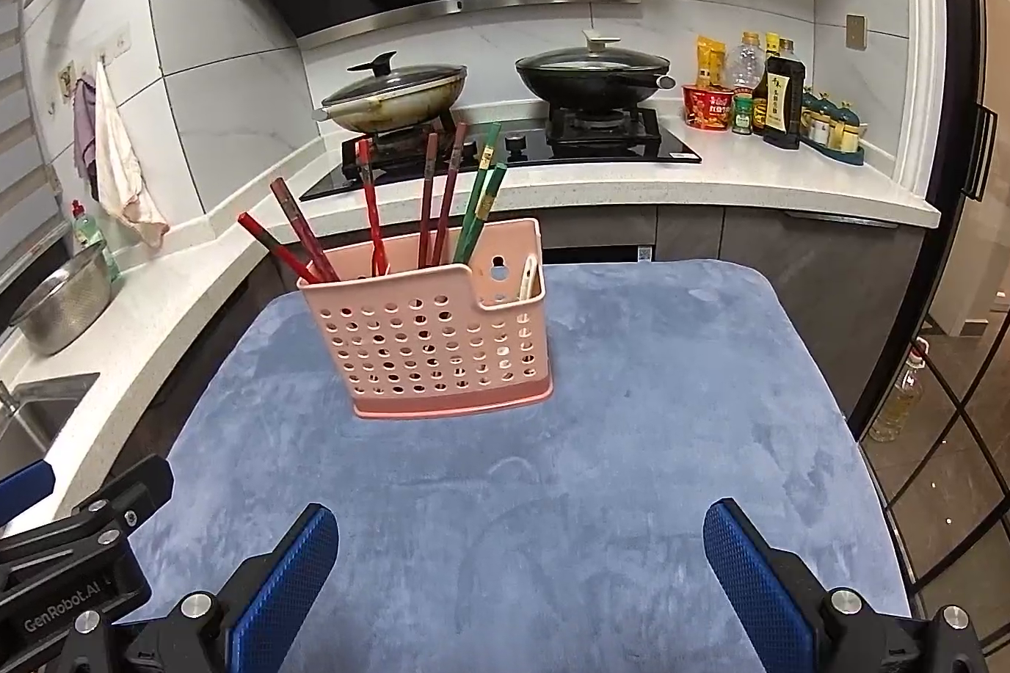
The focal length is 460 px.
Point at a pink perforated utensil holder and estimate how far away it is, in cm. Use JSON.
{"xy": [439, 340], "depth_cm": 34.5}
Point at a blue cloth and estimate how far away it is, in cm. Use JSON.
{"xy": [520, 652], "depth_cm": 24.9}
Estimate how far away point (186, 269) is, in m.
0.621
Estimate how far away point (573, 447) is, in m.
0.361
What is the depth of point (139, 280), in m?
0.645
